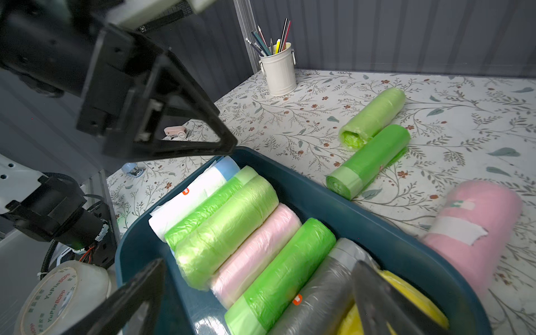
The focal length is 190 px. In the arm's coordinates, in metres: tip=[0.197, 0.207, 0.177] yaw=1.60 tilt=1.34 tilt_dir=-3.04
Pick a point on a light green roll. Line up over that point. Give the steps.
Light green roll: pixel (211, 243)
Where the gripper would land: (297, 328)
Error right in the picture: about -0.078 m
Error up in the picture: about 0.063 m
Picture right, in the arm's axes = (cos(yaw), sin(yaw)) = (cos(1.60), sin(1.60)) = (-0.029, 1.000)
Picture up, in the arm's axes = (-sin(yaw), cos(yaw)) = (-1.000, -0.029)
Move = error right * picture right + error up * picture up = -0.078 * (-0.029, 1.000) + 0.063 * (-1.000, -0.029) = (-0.061, -0.080) m
Target = tip + move = (0.197, 0.207) + (-0.061, -0.080) = (0.136, 0.127) m
Length of the move = sqrt((-0.061)^2 + (-0.080)^2) = 0.101 m
Lined up to begin with (within 0.02 m)? 0.101 >= 0.02, so no
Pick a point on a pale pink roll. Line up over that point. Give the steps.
Pale pink roll: pixel (259, 249)
Where the gripper would land: (297, 328)
Error right in the picture: about -0.034 m
Error up in the picture: about 0.070 m
Picture right, in the arm's axes = (cos(yaw), sin(yaw)) = (cos(1.60), sin(1.60)) = (-0.029, 1.000)
Picture up, in the arm's axes = (-sin(yaw), cos(yaw)) = (-1.000, -0.029)
Move = error right * picture right + error up * picture up = -0.034 * (-0.029, 1.000) + 0.070 * (-1.000, -0.029) = (-0.069, -0.036) m
Target = tip + move = (0.197, 0.207) + (-0.069, -0.036) = (0.128, 0.171) m
Length of the move = sqrt((-0.069)^2 + (-0.036)^2) = 0.078 m
Lined up to begin with (within 0.02 m)? 0.078 >= 0.02, so no
